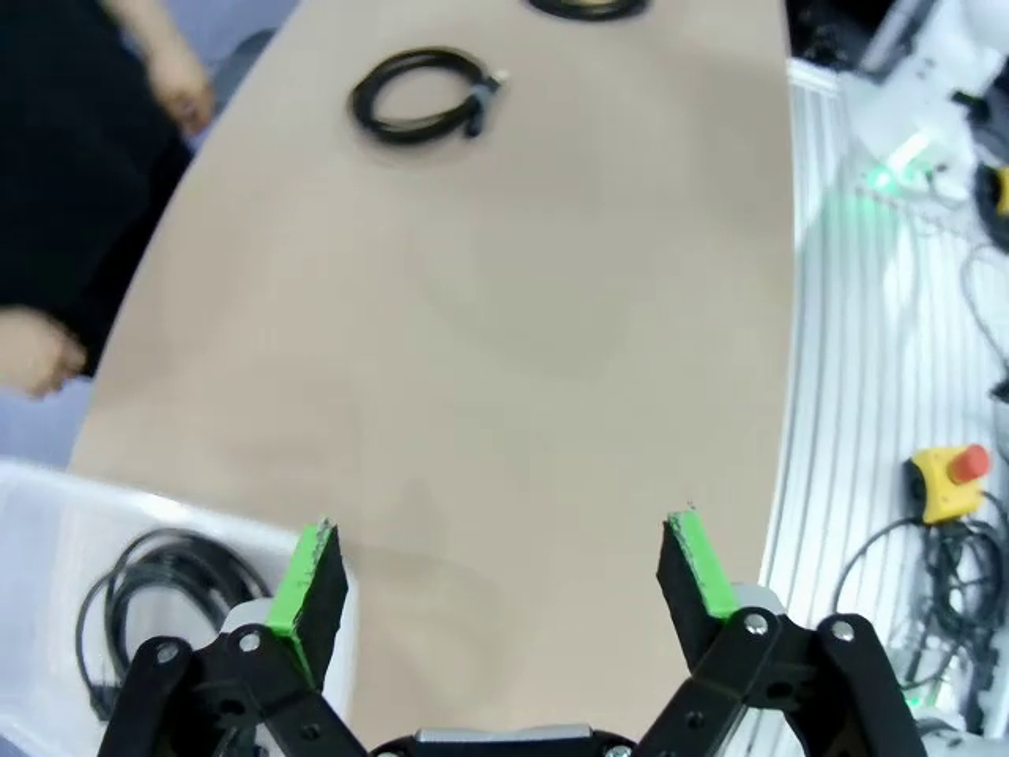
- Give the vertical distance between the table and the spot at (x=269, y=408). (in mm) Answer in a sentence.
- Measured up from the table, the spot at (x=269, y=408) is at 0 millimeters.
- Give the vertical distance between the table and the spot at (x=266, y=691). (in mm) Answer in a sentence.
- Relative to the table, the height of the spot at (x=266, y=691) is 323 millimeters.
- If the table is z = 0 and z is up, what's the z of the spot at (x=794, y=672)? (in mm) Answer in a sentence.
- Relative to the table, the height of the spot at (x=794, y=672) is 314 millimeters.
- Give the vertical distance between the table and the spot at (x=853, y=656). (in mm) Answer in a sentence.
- Measured up from the table, the spot at (x=853, y=656) is at 322 millimeters.
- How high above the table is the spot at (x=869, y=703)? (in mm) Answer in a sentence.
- The spot at (x=869, y=703) is 331 millimeters above the table.
